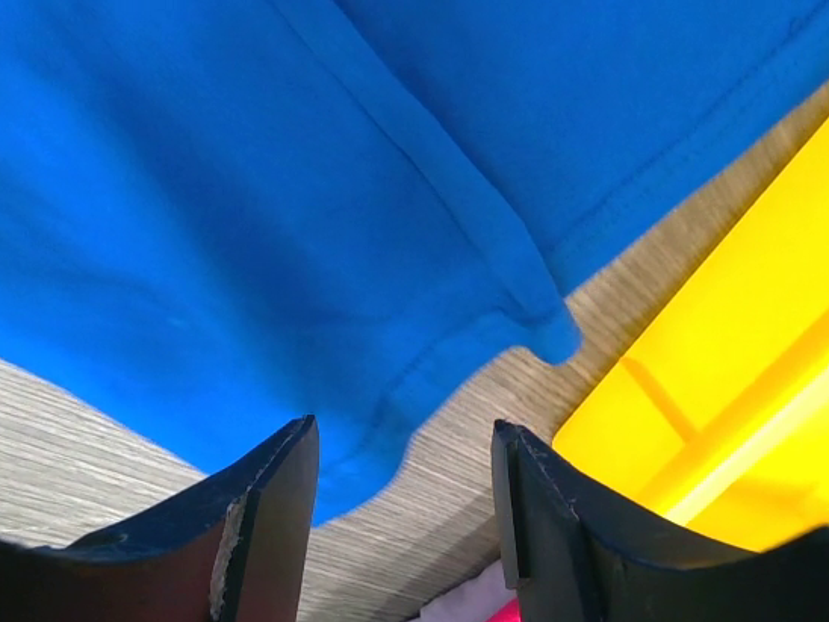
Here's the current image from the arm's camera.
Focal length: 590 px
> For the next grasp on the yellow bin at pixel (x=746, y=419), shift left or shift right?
My answer: right.
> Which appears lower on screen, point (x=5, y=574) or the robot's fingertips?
Point (x=5, y=574) is lower in the image.
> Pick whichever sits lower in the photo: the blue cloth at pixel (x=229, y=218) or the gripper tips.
The gripper tips are lower in the photo.
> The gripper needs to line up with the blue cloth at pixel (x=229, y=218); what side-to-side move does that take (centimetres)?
Best guess: 4.2 cm left.
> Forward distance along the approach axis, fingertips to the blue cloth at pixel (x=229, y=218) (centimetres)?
The blue cloth at pixel (x=229, y=218) is 3.4 cm ahead.
